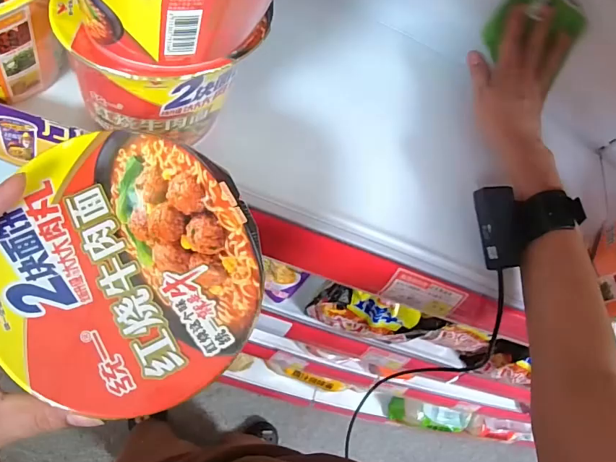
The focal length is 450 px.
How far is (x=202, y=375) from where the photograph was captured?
0.178m

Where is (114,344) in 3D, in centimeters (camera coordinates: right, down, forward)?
(-8.2, 4.8, 17.2)

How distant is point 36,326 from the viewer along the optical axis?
16.4 centimetres

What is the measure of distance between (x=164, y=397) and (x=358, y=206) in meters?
0.237

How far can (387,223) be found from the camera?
1.196 feet

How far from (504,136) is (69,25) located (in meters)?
0.367

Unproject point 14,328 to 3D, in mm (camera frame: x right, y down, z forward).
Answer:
(-127, 42, 159)

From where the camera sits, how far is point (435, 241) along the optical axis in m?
0.370

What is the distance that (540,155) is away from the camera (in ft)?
1.208

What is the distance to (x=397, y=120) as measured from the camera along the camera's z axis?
414 mm

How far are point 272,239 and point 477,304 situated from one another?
0.704ft

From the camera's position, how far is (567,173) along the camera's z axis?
18.12 inches

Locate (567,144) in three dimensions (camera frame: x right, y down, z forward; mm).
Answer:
(310, -103, 458)

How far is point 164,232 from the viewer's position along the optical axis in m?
0.199

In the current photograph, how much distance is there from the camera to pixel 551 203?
0.350 m
